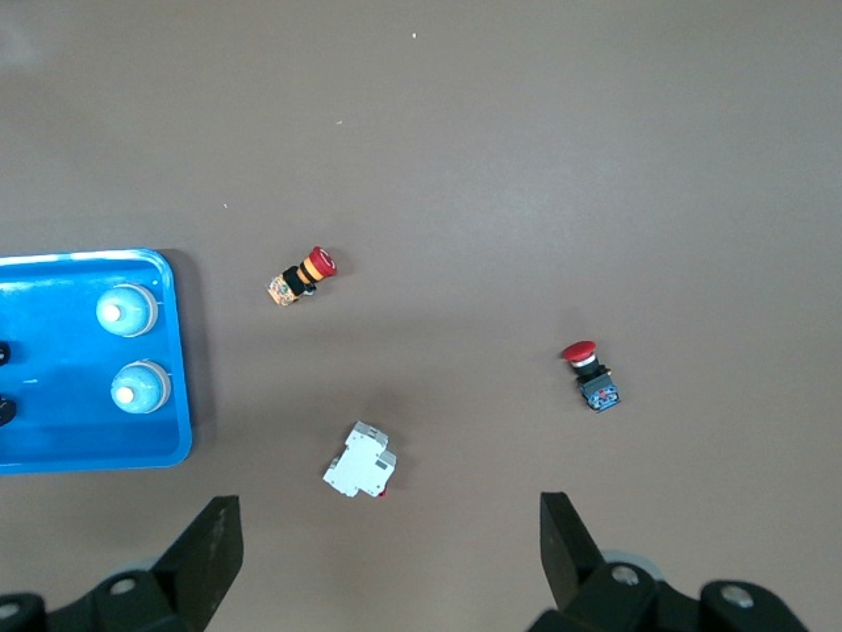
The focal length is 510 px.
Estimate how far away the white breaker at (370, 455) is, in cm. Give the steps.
True size ≈ 8.2 cm
Edge pixels: (347, 495), (384, 434)
Apparent size = sqrt((384 - 347)^2 + (495 - 434)^2) = 71 px
Distance from the camera = focal length * true size / apparent size = 510 * 8.2 / 71 = 58.9 cm
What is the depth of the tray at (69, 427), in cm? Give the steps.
True size ≈ 26.3 cm
Edge pixels: (86, 252), (96, 469)
Apparent size = sqrt((96 - 86)^2 + (469 - 252)^2) = 217 px
Distance from the camera = focal length * true size / apparent size = 510 * 26.3 / 217 = 61.8 cm
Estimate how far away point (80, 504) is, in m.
0.656
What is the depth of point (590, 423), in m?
0.613
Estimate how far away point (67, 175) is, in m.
0.604
